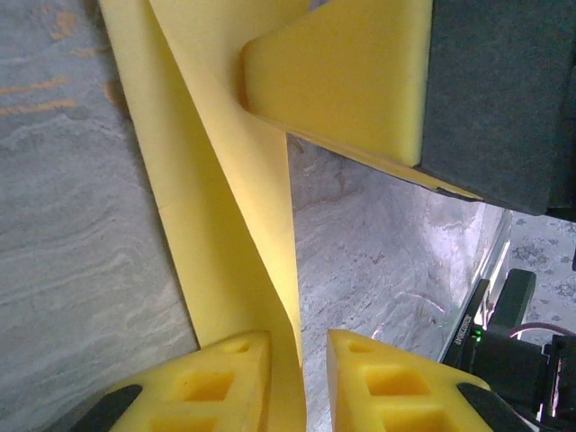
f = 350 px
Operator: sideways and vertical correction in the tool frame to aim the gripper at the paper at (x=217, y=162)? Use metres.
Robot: Shift 0.018 metres left and 0.049 metres up.
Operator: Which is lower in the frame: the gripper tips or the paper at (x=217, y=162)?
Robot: In the frame, the gripper tips appear lower than the paper at (x=217, y=162).
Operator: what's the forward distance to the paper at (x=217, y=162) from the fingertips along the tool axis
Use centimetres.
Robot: 0.7 centimetres more.
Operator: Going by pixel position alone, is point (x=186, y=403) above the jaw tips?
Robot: No.
